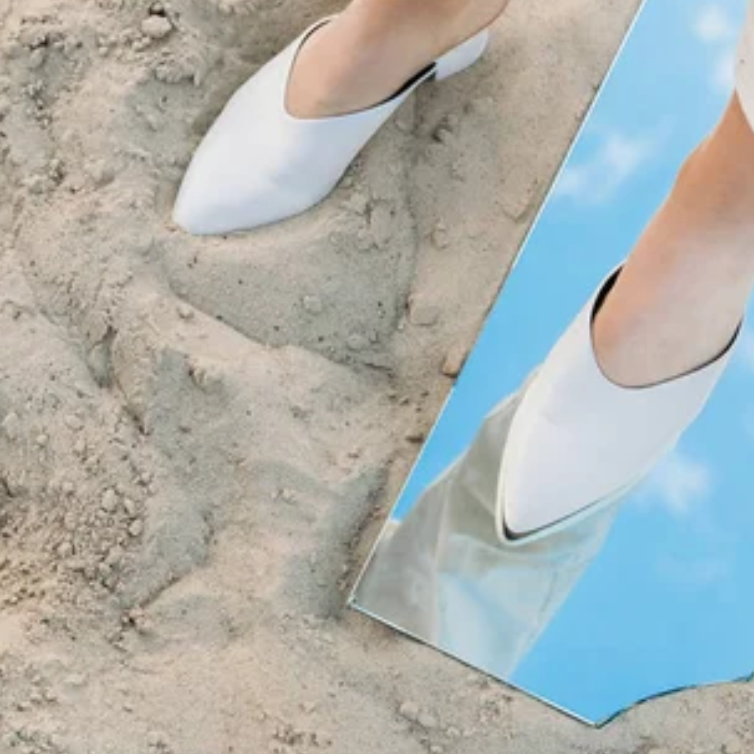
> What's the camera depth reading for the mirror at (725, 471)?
1.42 m
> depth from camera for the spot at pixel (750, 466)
1.42 m
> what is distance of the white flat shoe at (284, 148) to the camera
1.44 m
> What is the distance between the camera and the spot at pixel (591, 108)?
1.52 m
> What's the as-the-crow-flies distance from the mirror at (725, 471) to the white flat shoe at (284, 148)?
0.36 m
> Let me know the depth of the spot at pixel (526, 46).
1.55 m
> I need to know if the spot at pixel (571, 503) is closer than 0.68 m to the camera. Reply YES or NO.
NO
